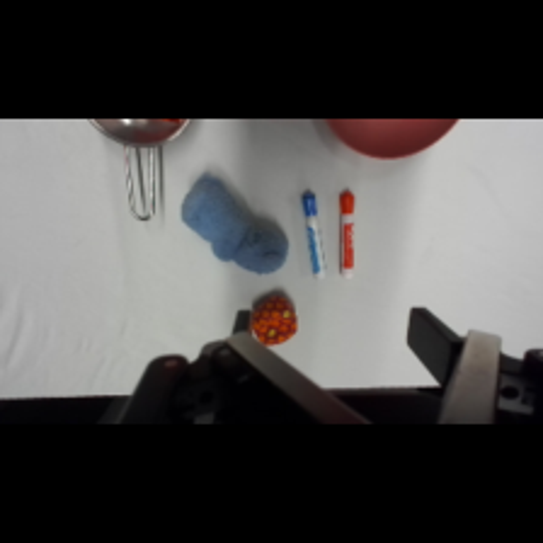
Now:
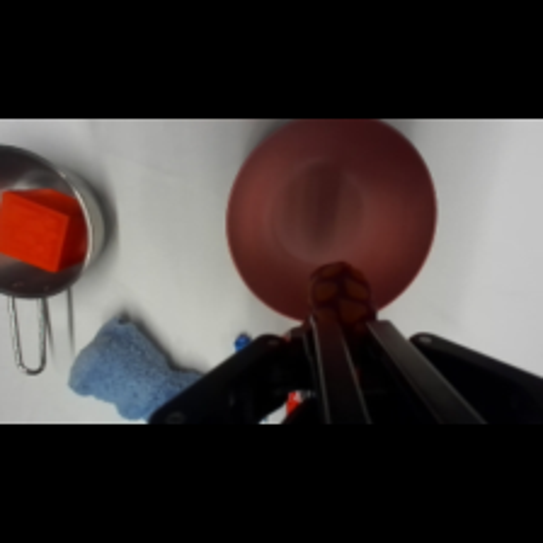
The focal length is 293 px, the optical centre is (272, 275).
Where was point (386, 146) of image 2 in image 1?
out of view
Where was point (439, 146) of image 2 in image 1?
out of view
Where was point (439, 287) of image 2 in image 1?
[471, 142]
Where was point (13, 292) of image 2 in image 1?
[129, 141]
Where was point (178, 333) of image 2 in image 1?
[253, 193]
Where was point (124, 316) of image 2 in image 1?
[208, 178]
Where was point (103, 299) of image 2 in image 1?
[190, 162]
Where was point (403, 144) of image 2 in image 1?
out of view
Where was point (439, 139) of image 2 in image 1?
out of view
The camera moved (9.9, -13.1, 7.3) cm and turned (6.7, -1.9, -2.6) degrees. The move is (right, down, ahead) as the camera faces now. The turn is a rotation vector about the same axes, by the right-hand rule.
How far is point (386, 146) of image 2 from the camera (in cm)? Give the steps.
Match in image 1: out of view, so can't triangulate
Depth by eye ~ 24.8 cm
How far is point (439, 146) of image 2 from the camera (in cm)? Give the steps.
Match in image 1: out of view, so can't triangulate
Depth by eye ~ 28.3 cm
